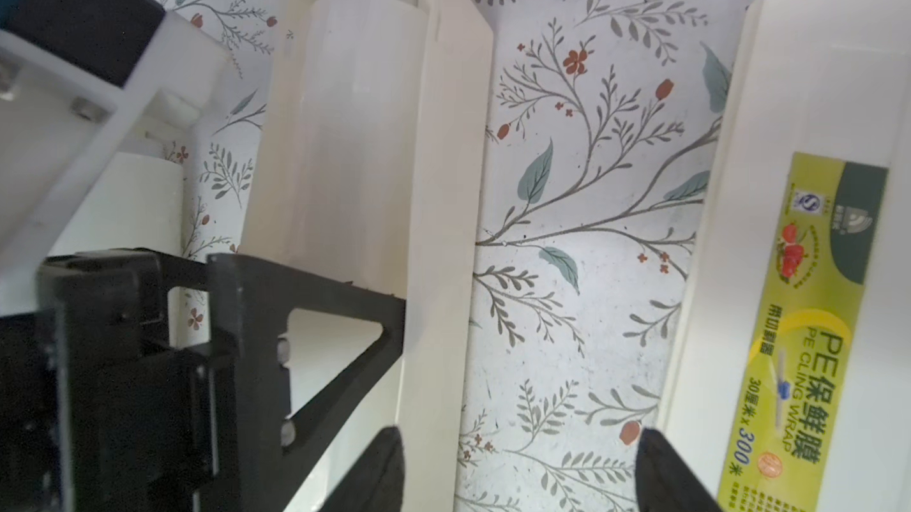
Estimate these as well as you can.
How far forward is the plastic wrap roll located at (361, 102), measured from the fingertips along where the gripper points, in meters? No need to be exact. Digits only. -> 0.13
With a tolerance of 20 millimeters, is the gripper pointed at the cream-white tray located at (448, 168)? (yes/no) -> No.
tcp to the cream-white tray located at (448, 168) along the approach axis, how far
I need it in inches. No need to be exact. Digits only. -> 5
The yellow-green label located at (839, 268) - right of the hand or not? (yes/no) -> Yes.
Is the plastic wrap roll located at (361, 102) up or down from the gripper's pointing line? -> up
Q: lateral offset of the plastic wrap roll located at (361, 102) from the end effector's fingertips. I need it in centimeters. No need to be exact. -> 7 left
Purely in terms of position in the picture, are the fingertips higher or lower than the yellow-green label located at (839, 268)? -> Lower.
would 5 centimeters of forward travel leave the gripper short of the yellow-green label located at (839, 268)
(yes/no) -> Yes.
